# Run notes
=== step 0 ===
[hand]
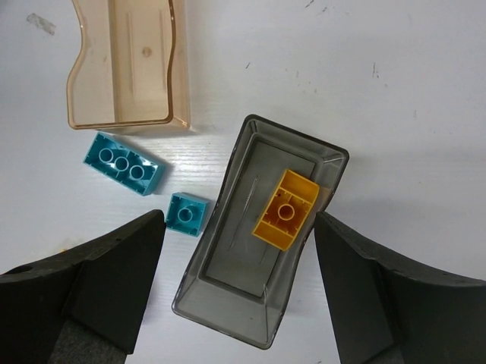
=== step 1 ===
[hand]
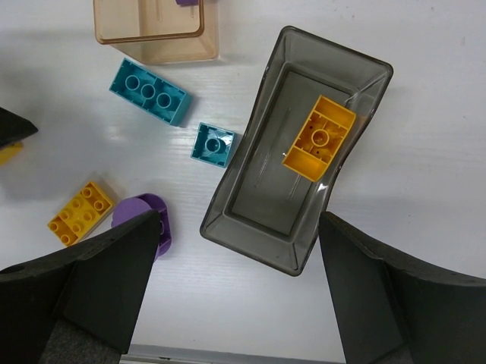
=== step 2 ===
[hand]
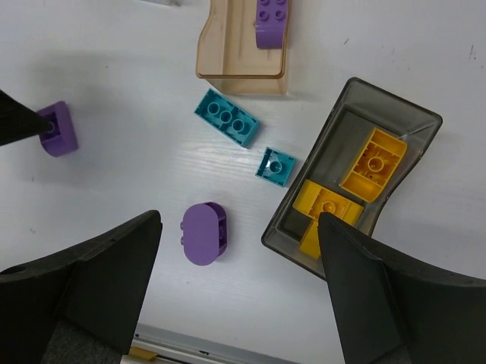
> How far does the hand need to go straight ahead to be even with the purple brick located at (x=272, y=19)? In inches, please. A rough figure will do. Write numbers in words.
Nine inches
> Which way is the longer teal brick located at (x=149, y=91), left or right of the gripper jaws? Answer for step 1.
Left
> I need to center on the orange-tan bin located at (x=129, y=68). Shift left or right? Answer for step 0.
Left
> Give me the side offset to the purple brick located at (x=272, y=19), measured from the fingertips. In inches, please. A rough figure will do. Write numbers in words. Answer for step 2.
Right by one inch
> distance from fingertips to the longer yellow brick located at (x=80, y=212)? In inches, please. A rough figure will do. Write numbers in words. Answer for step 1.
Eight inches
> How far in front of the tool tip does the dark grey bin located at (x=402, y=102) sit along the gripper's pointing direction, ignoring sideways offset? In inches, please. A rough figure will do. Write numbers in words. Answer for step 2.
Five inches
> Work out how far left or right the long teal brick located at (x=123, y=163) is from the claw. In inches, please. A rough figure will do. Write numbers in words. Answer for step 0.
Left by four inches
